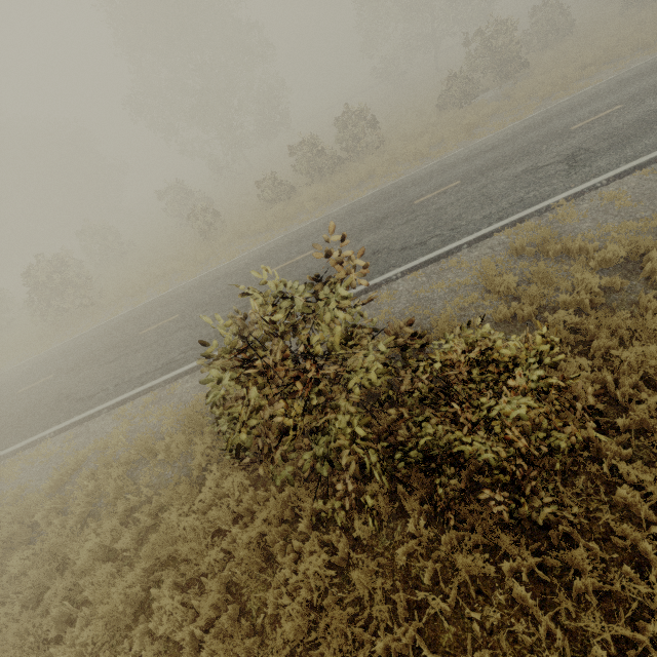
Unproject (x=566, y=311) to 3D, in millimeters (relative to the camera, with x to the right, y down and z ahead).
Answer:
(4148, -296, 5734)

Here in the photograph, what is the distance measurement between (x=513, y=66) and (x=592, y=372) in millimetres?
22505

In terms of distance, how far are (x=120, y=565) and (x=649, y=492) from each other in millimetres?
8456

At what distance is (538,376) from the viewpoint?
10.7 ft

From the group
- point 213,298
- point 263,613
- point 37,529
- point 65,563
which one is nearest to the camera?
point 263,613

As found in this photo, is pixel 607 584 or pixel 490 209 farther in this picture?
pixel 490 209

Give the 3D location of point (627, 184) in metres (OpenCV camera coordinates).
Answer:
(7.61, -3.67, 8.36)

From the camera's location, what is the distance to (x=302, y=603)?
4.54m

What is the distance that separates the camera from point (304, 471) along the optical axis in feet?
13.1

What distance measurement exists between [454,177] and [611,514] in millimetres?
11602

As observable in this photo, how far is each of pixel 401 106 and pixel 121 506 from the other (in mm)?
33577

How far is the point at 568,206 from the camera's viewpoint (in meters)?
8.56

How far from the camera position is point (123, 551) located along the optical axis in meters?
6.37

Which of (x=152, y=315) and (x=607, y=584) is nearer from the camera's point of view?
(x=607, y=584)

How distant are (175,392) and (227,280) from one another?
5.66 m

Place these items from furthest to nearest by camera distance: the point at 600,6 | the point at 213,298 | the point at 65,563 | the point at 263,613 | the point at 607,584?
the point at 600,6, the point at 213,298, the point at 65,563, the point at 263,613, the point at 607,584

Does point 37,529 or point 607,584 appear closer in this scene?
point 607,584

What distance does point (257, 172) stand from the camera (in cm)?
3153

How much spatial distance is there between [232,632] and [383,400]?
403 cm

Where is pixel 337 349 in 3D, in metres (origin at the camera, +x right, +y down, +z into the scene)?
(0.10, 0.24, 3.73)

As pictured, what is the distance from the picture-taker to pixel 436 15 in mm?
32094
